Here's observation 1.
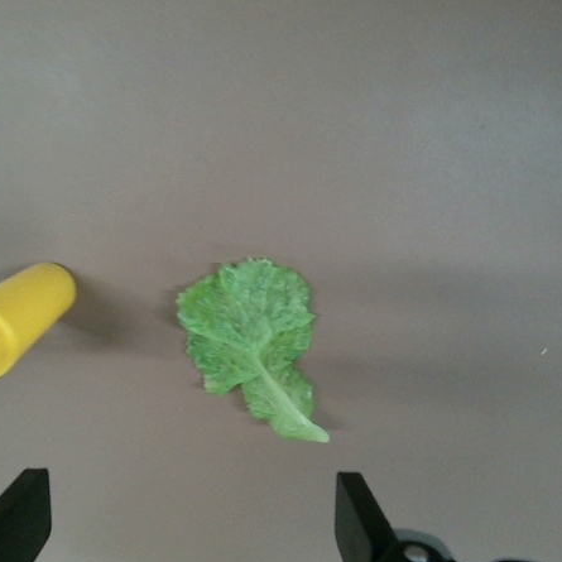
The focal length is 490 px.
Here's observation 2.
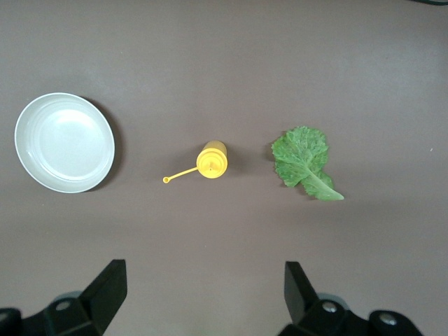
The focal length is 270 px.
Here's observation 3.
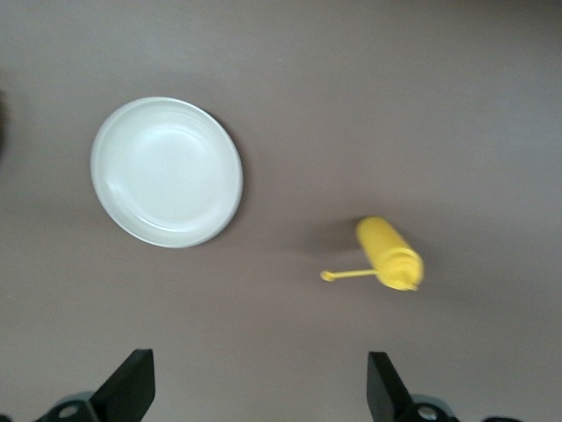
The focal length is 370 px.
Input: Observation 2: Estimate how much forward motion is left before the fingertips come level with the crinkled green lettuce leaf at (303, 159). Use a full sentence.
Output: The fingertips would draw level with the crinkled green lettuce leaf at (303, 159) after a forward move of 37.6 centimeters.
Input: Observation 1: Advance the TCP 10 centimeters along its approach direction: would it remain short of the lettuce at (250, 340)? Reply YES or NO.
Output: YES
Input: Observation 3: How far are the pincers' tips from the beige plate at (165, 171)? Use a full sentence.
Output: Measured at the fingertips, my distance to the beige plate at (165, 171) is 39.8 centimeters.
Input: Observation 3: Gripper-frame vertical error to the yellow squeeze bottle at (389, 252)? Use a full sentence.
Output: Measured in the wrist cam image, the yellow squeeze bottle at (389, 252)'s vertical distance from the end effector's aim line is 0.6 centimeters up.
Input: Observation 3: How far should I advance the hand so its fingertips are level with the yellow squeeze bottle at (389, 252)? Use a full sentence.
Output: The remaining forward travel before the fingers are even with the yellow squeeze bottle at (389, 252) is 22.9 centimeters.
